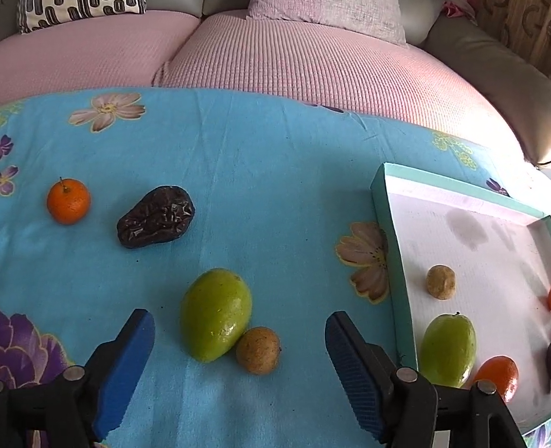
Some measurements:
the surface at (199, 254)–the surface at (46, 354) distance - 12 cm
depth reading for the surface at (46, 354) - 12 cm
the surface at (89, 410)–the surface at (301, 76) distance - 44 cm
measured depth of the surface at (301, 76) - 39 cm
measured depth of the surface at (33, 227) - 17 cm
